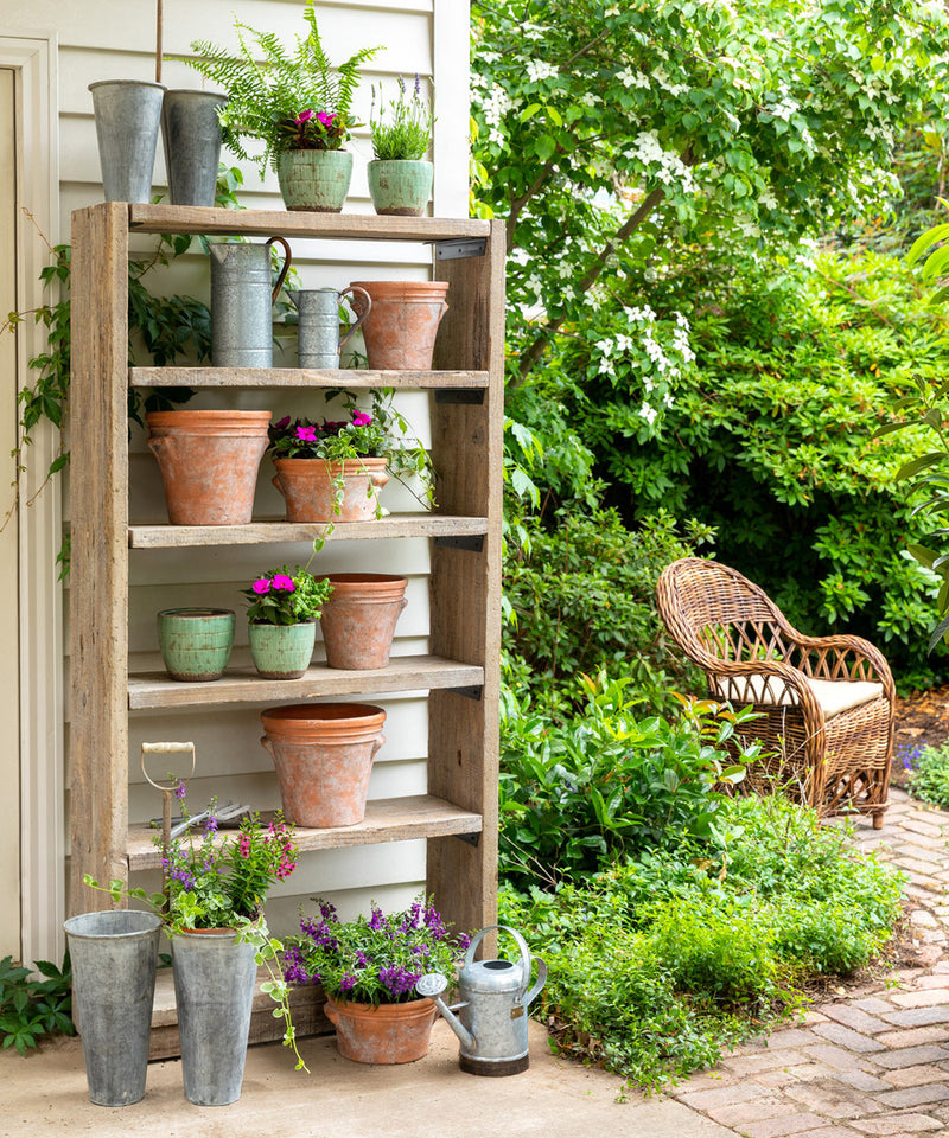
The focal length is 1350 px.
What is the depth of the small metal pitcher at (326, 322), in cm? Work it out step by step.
Opposite edges: (329, 288), (329, 368)
Physical size ≈ 18.6 cm
Size in the image = 368 - 288 = 80 px
Depth = focal length * physical size / size in the image = 1350 * 18.6 / 80 = 313.9 cm
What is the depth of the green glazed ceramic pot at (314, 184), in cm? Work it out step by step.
Opposite edges: (278, 180), (350, 180)
Physical size ≈ 16.3 cm
Size in the image = 350 - 278 = 72 px
Depth = focal length * physical size / size in the image = 1350 * 16.3 / 72 = 305.6 cm
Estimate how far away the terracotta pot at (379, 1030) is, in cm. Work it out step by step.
Opposite edges: (324, 1012), (436, 1013)
Physical size ≈ 25.1 cm
Size in the image = sqrt((436 - 324)^2 + (1013 - 1012)^2) = 112 px
Depth = focal length * physical size / size in the image = 1350 * 25.1 / 112 = 302.5 cm
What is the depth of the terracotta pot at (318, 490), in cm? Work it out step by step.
Opposite edges: (273, 480), (388, 479)
Physical size ≈ 27.0 cm
Size in the image = sqrt((388 - 273)^2 + (480 - 479)^2) = 115 px
Depth = focal length * physical size / size in the image = 1350 * 27.0 / 115 = 317.0 cm
